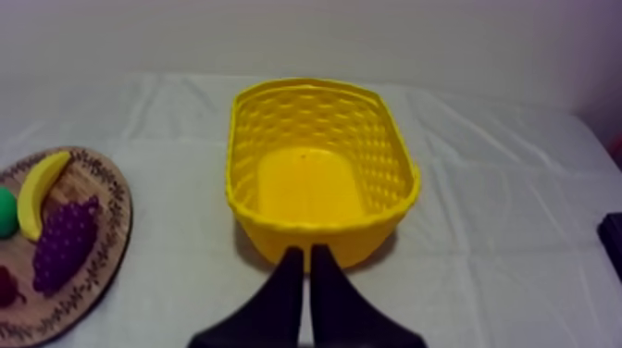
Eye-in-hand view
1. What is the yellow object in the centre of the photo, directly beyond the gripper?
An empty plastic basket
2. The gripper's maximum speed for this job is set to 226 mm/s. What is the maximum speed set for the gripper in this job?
226 mm/s
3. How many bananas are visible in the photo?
There is one banana.
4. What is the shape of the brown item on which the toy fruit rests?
Round, like a disc
5. If I'm looking through this camera, how far away is the board seen at [97, 279]?
approx. 31.5 cm
